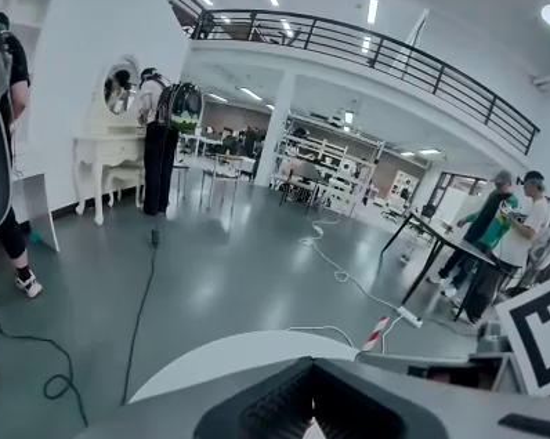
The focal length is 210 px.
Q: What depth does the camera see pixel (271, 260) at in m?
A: 2.03 m
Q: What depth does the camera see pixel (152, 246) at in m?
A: 1.79 m
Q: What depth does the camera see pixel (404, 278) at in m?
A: 2.29 m
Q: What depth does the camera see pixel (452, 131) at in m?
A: 3.19 m
